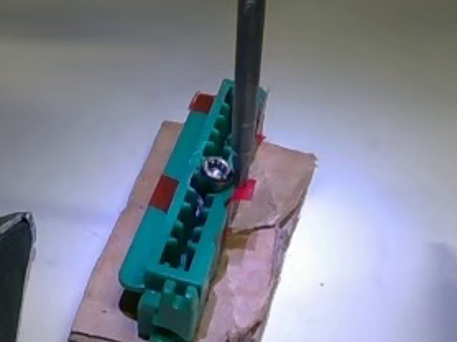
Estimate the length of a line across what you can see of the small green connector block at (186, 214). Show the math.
True size ≈ 1.2 cm
Endpoints: (149, 204), (225, 225)
Size in pixels = √((225 - 149)² + (225 - 204)²) = 79 px
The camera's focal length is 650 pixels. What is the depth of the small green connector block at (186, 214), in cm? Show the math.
Distance from the camera = focal length · true size / size in pixels = 650 · 1.2 / 79 = 9.9 cm
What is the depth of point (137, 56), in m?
0.147
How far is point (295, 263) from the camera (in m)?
0.110
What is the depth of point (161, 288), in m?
0.088
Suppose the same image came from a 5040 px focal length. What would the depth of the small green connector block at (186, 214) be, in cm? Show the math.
Distance from the camera = focal length · true size / size in pixels = 5040 · 1.2 / 79 = 76.6 cm
